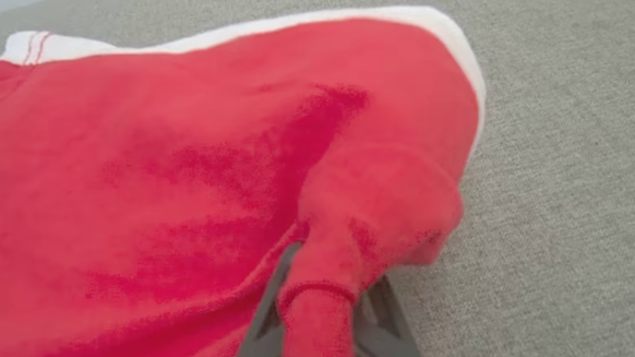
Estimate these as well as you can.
please estimate depth for pixel [451, 273]
In cm, please. 15.3 cm
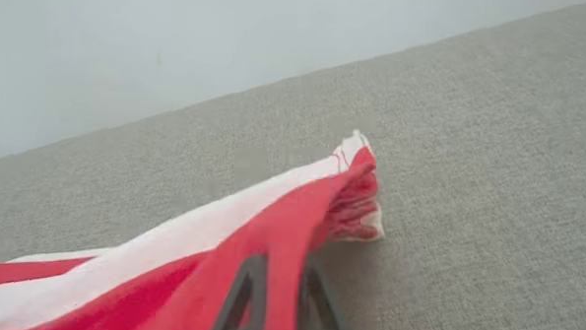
please estimate depth for pixel [118, 99]
In cm, please. 56.2 cm
